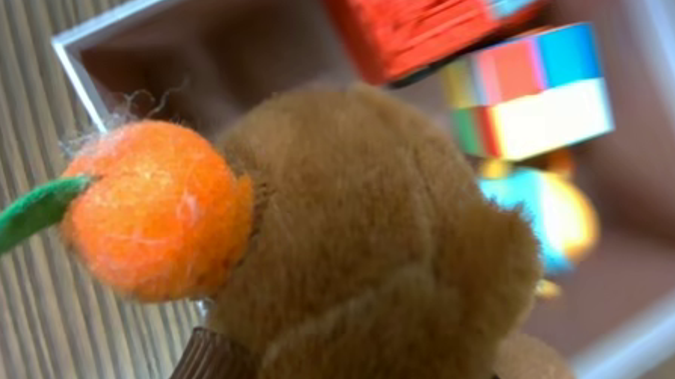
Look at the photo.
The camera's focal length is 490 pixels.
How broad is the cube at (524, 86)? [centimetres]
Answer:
6.6
